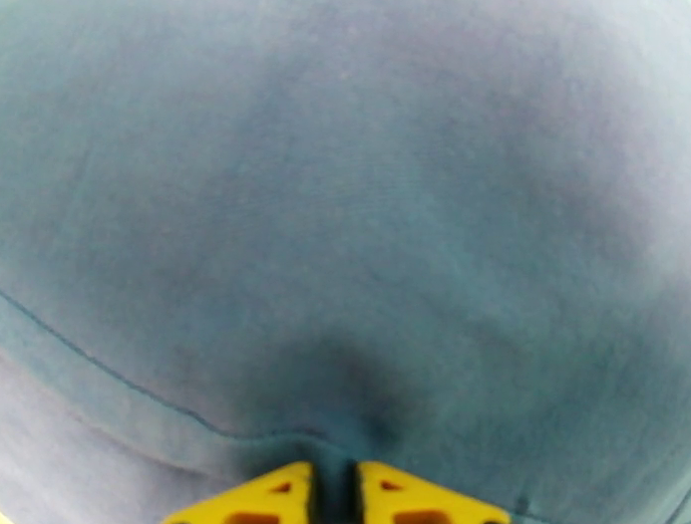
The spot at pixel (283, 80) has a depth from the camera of 3.6 in.
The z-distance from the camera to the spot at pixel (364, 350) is 3.6 in.
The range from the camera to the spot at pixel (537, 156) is 3.6 in.
